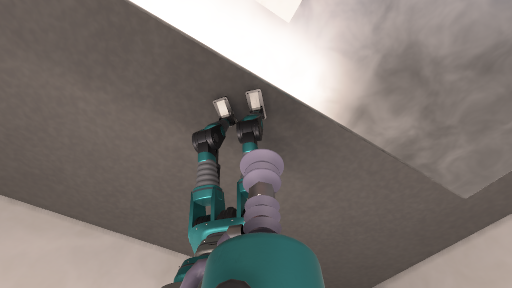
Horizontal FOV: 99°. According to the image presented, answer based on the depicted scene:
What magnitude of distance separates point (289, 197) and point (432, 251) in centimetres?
155.8

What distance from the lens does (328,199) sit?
1.748 meters

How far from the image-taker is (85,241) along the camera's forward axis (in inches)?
75.19

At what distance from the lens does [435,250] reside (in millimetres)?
2069

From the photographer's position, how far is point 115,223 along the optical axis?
6.590 ft

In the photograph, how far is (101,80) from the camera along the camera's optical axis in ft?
4.196

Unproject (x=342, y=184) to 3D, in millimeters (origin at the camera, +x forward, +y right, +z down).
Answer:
(1656, 652, 305)

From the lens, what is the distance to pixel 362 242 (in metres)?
2.040

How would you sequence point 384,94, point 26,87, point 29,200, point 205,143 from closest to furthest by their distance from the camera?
point 384,94 < point 205,143 < point 26,87 < point 29,200

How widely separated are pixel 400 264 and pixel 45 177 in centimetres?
328.7

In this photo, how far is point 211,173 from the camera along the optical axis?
85.4cm

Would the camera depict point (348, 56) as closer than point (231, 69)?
Yes

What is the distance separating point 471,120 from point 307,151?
1.138 metres

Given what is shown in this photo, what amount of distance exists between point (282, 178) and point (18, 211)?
7.230ft

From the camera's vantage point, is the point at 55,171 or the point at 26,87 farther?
the point at 55,171

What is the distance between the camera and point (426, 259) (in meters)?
2.145

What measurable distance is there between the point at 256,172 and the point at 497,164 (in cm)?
55.1

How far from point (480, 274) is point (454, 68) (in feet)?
7.858

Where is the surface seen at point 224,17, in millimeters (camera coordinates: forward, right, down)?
(299, -43, -172)

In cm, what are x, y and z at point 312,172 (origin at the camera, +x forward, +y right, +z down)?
(160.2, 41.2, 20.8)

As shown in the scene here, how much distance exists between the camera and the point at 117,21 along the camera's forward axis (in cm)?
110.9

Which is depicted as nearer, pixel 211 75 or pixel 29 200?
pixel 211 75

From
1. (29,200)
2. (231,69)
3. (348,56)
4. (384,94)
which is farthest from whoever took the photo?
(29,200)
